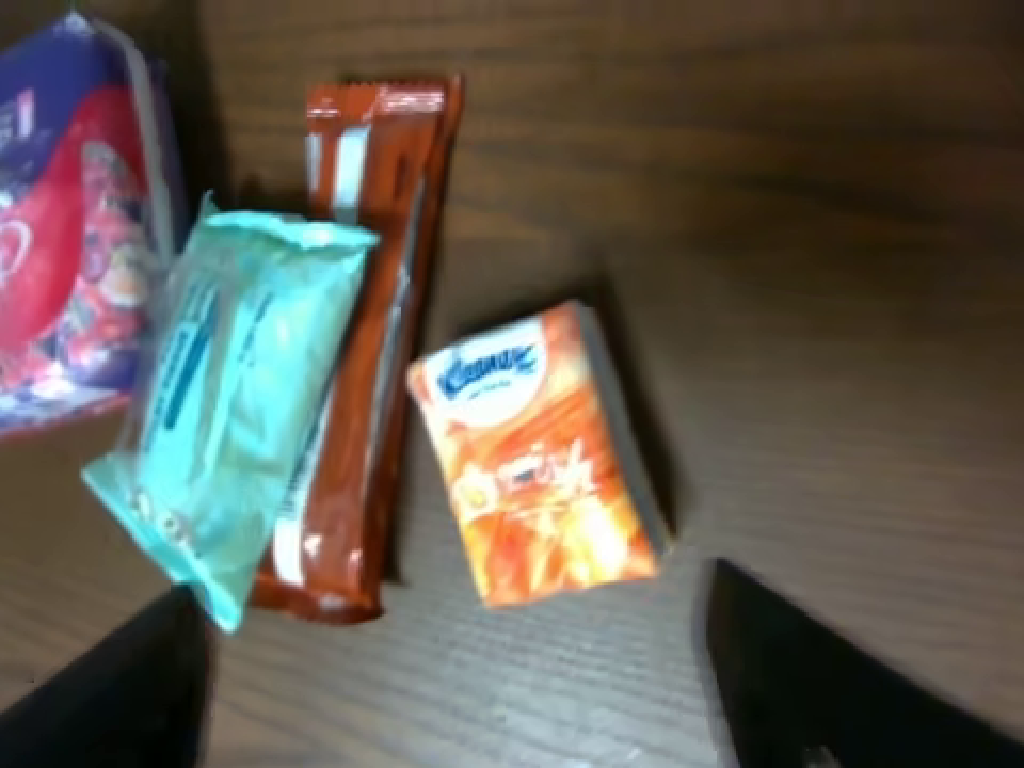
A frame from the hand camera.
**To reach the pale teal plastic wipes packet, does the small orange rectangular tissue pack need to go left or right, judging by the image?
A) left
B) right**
A

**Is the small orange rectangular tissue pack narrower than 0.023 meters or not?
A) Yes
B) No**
B

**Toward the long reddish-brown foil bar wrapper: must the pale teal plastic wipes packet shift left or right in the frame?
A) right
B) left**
A

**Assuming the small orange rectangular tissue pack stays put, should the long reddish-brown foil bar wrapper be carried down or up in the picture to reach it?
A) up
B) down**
B

